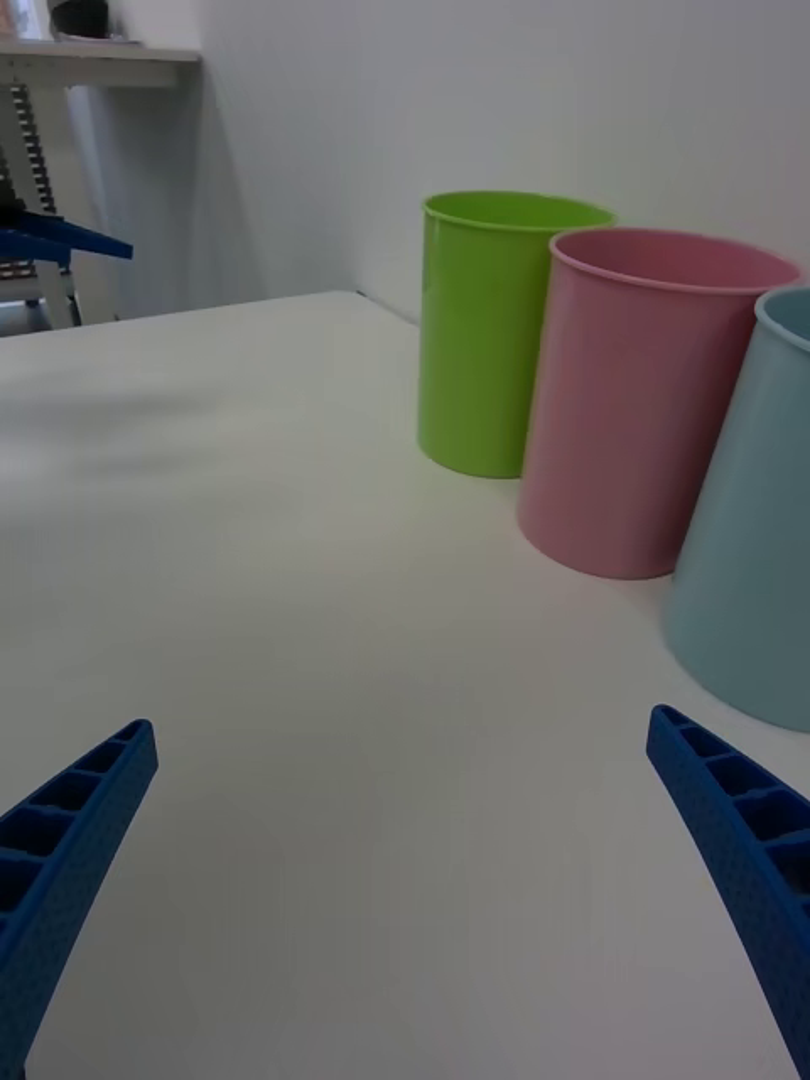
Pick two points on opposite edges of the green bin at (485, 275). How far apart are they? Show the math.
Actual size ≈ 26.9 cm
Edges: (512, 477), (520, 193)
Apparent size = √((520 − 512)² + (477 − 193)²) = 284 px
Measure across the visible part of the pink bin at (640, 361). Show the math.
Actual size ≈ 26.6 cm
Edges: (635, 578), (679, 233)
Apparent size = √((679 − 635)² + (578 − 233)²) = 348 px
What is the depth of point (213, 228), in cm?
159.7
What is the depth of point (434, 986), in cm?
28.5
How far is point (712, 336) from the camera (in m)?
0.395
